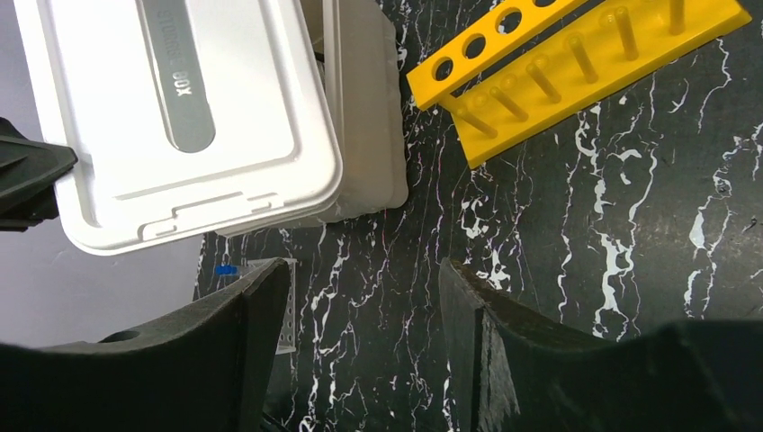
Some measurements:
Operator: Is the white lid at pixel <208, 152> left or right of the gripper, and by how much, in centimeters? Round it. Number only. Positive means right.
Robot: -12
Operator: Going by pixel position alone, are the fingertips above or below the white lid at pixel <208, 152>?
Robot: Below
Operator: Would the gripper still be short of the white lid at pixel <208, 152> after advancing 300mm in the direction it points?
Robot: Nope
